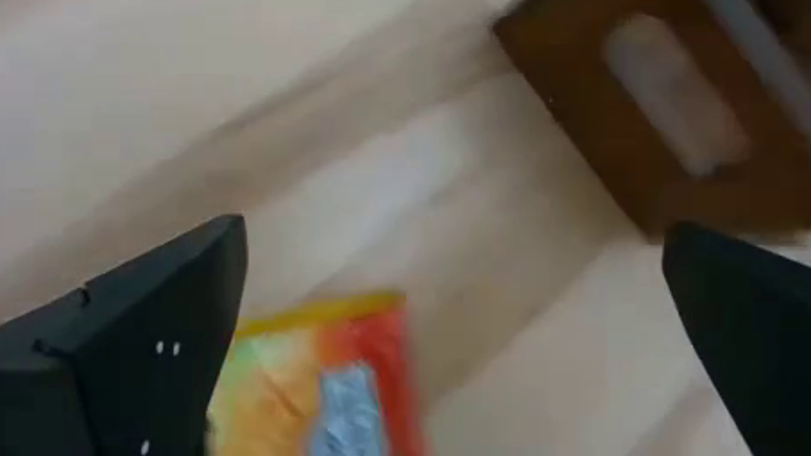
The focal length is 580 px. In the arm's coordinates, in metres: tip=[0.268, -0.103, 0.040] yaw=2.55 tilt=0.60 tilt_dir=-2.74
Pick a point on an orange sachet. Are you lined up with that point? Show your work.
Orange sachet: at (326, 380)
Where the gripper would land if lowered vertically: (394, 241)
Offset right in the picture ≈ -0.017 m
Offset up in the picture ≈ -0.032 m
Picture right, in the arm's axes = (cos(yaw), sin(yaw)) = (cos(2.55), sin(2.55)) = (-0.830, 0.558)
Picture up, in the arm's axes = (-sin(yaw), cos(yaw)) = (-0.558, -0.830)
Move = offset right × picture right + offset up × picture up = -0.017 × (-0.830, 0.558) + (-0.032) × (-0.558, -0.830) = (0.032, 0.017) m
New position = tip + move = (0.268, -0.103) + (0.032, 0.017) = (0.300, -0.086) m
Distance to move = √(0.032² + 0.017²) = 0.036 m
Lined up (within 0.02 m)? 0.036 ≥ 0.02, so no
